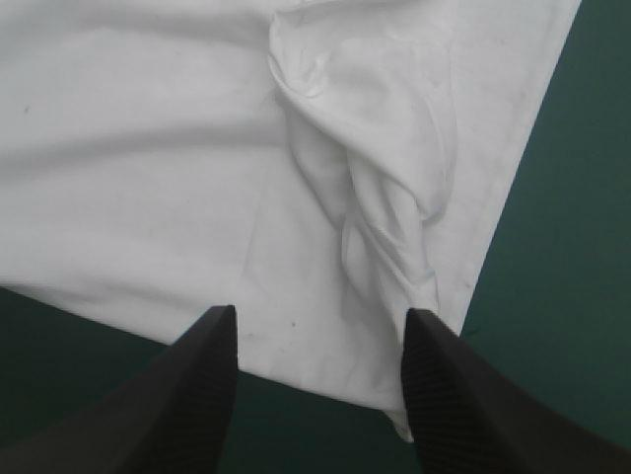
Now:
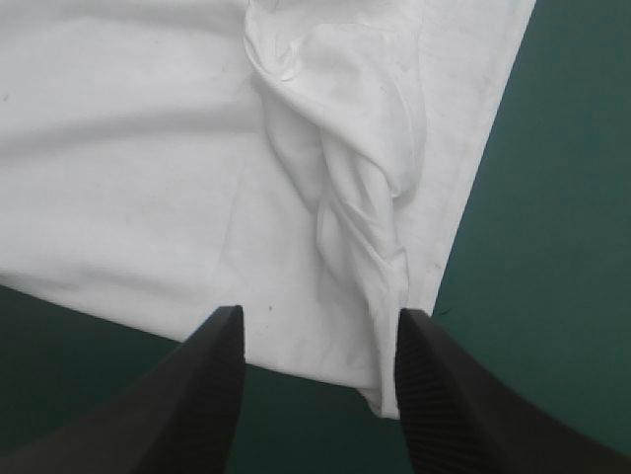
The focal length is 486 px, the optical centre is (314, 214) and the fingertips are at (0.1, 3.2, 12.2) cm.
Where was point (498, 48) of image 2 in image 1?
[535, 62]
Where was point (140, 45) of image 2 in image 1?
[160, 57]
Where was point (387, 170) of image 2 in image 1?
[417, 192]
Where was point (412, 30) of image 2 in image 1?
[444, 42]
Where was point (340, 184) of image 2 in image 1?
[367, 205]
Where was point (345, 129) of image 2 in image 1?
[372, 149]
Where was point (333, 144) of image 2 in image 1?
[360, 164]
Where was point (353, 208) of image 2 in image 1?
[380, 231]
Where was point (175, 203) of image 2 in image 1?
[195, 218]
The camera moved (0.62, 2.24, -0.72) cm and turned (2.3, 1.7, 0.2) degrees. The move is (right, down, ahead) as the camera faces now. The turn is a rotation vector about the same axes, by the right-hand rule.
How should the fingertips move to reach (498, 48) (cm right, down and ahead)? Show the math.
Same point in image 1: (535, 62)
Lens distortion: small
Corrected for the turn = (535, 62) rotated by (-2.3, -1.7, -0.2) degrees = (515, 84)
Parallax in y = 84 - 48 = 36 px
Pixels from centre = 84 - 214 = -130 px
Depth = (focal length * move down - pixels from centre * move ahead) / parallax = (486 * 2.24 - (-130) * (-0.72)) / 36 = (1088.64 - 93.6) / 36 = 995.04 / 36 = 27.6 cm
Right of the camera ~ 10.4 cm
Down from the camera ~ -9.3 cm
From the fingertips = (right, down, depth) - fingertips = (10.4, -9.3, 27.6) - (0.1, 3.2, 12.2) = (10.3, -12.5, 15.4) cm
Between the fingers? no
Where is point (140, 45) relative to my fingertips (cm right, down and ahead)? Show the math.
Same point in image 1: (160, 57)
Lens distortion: small
Corrected for the turn = (160, 57) rotated by (-2.3, -1.7, -0.2) degrees = (145, 77)
Parallax in y = 77 - 45 = 32 px
Pixels from centre = 77 - 214 = -137 px
Depth = (focal length * move down - pixels from centre * move ahead) / parallax = (486 * 2.24 - (-137) * (-0.72)) / 32 = (1088.64 - 98.64) / 32 = 990 / 32 = 30.9 cm
Right of the camera ~ -11.0 cm
Down from the camera ~ -10.6 cm
From the fingertips = (right, down, depth) - fingertips = (-11.0, -10.6, 30.9) - (0.1, 3.2, 12.2) = (-11.1, -13.8, 18.7) cm
Between the fingers? no
